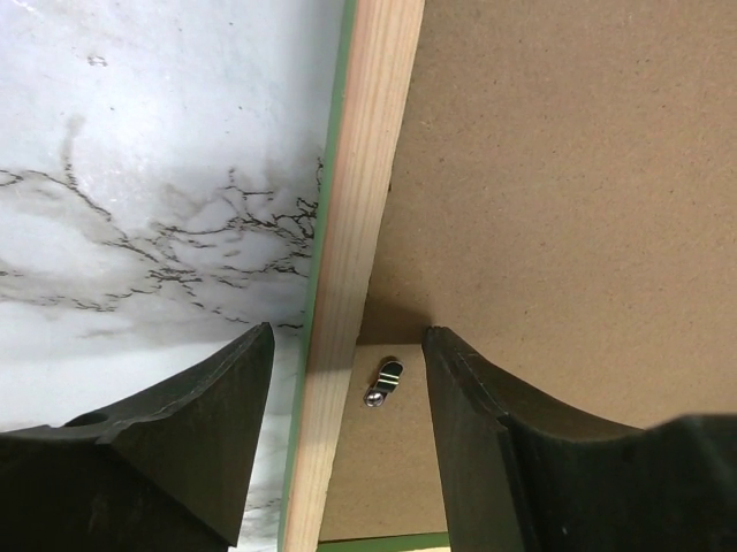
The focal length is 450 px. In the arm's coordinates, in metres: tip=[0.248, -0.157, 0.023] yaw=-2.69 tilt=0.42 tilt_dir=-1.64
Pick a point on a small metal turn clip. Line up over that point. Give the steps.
Small metal turn clip: pixel (385, 381)
Going straight down, the gripper lands at: (352, 338)
Gap right in the picture ≈ 0.013 m
Gap up in the picture ≈ -0.025 m
Picture right, in the arm's axes = (cos(yaw), sin(yaw)) = (cos(-2.69), sin(-2.69)) = (-0.900, -0.436)
Picture up, in the arm's axes = (-sin(yaw), cos(yaw)) = (0.436, -0.900)
Move = gap right × picture right + gap up × picture up = 0.013 × (-0.900, -0.436) + (-0.025) × (0.436, -0.900) = (-0.023, 0.017) m
New position = tip + move = (0.248, -0.157) + (-0.023, 0.017) = (0.225, -0.140) m
Length of the move = √((-0.023)² + 0.017²) = 0.029 m
Lined up before the move (within 0.02 m)? 0.029 ≥ 0.02, so no
